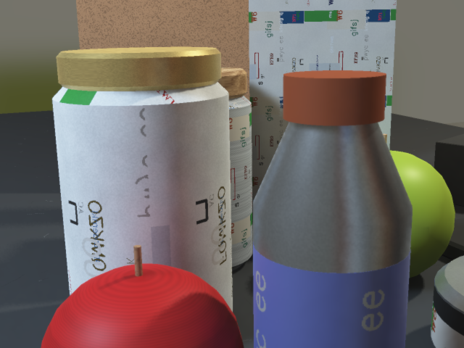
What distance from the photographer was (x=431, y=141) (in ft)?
2.450

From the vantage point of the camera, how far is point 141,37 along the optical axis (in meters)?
0.517

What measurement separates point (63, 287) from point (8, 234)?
0.375ft

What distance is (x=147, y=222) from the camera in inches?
9.64

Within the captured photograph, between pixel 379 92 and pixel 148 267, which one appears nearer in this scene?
pixel 379 92

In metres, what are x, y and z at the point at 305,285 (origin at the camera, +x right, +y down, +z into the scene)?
(0.021, 0.031, 0.168)

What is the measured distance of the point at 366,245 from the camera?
16.4 centimetres

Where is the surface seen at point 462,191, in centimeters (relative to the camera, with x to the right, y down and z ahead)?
(18.6, 1.4, 47.9)

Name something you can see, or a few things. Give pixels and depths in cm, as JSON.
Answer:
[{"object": "jar", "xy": [144, 161], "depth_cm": 23.9}]

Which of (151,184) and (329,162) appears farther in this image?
(151,184)

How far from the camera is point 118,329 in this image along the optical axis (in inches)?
7.00

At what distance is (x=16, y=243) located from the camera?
0.416 meters

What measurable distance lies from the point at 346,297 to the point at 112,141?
11.6cm

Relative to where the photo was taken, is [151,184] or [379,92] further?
[151,184]

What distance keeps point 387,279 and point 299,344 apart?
0.032 metres

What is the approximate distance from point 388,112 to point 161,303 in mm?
240

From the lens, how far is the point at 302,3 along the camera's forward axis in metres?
0.363

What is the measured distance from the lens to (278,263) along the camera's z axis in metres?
0.172
